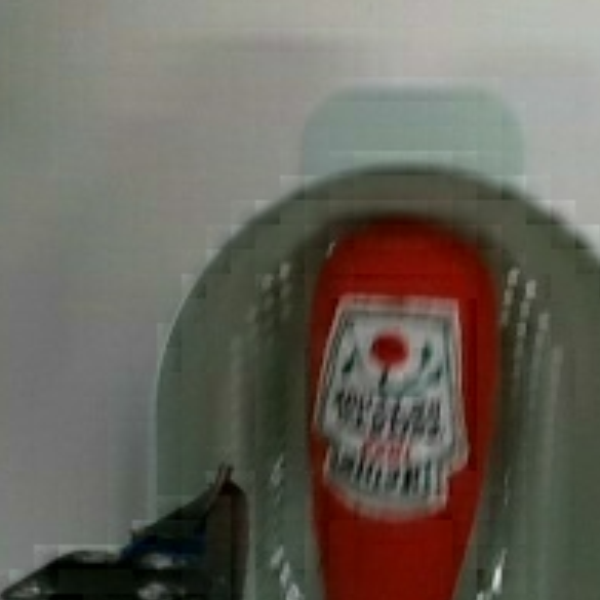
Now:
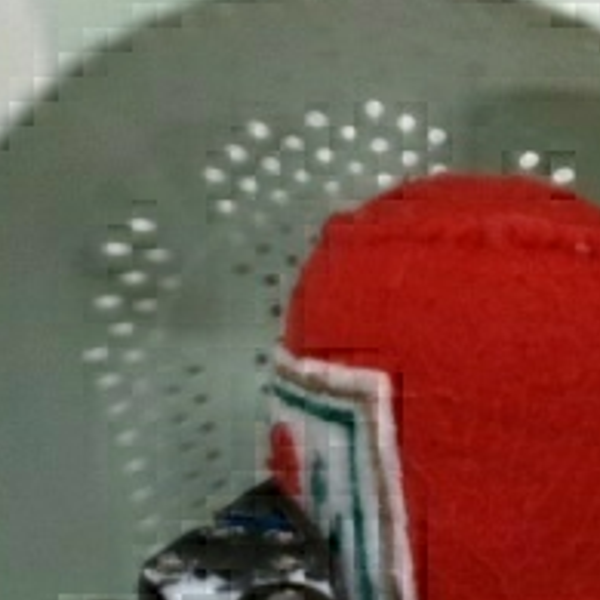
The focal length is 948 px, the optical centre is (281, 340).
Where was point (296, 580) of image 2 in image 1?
on the gripper
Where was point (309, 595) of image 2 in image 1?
on the gripper
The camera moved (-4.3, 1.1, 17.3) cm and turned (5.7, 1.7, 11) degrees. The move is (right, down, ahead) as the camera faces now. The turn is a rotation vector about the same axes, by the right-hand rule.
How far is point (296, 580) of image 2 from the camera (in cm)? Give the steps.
In image 1: it moves with the camera, so can't triangulate
Depth: about 11.6 cm
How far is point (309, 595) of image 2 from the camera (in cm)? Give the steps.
In image 1: it moves with the camera, so can't triangulate
Depth: about 11.1 cm
